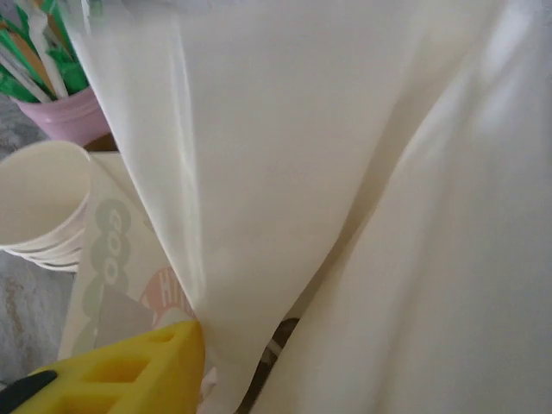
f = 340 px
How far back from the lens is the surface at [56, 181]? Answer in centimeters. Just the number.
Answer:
28.8
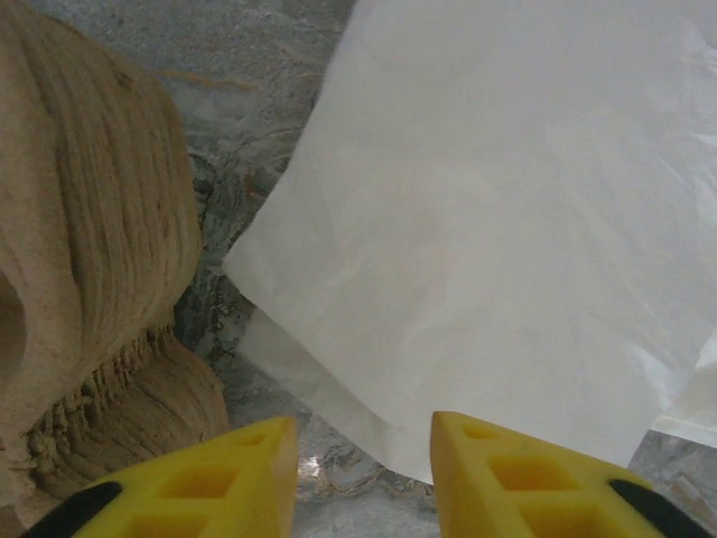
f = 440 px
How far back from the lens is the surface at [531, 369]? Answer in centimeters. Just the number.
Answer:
17.6
